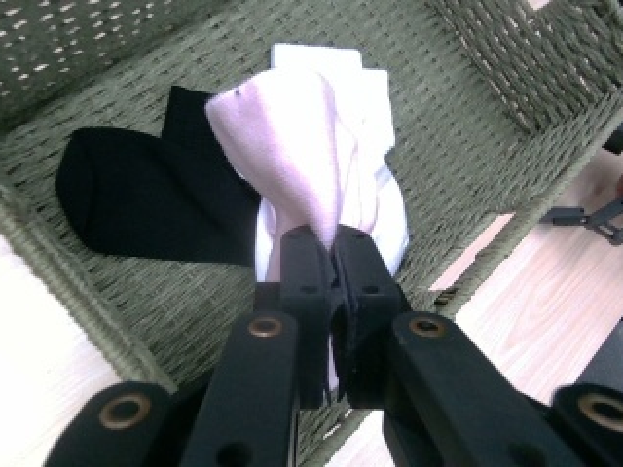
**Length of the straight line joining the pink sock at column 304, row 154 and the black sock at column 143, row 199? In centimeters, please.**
19.2 centimeters.

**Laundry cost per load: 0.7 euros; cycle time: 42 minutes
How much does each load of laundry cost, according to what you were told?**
Each load of laundry costs 0.7 euros.

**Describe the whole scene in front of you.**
My black gripper is reaching into a greyish-green basket and holding a pale pinkish fabric item that looks like a sock. White fabric and a black sock are also in the basket. A light wood-look floor is visible around it.

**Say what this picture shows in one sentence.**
The picture shows a black gripper holding a pale piece of fabric over a greyish-green basket that also has black and white garments in it.

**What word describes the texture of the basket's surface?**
Woven

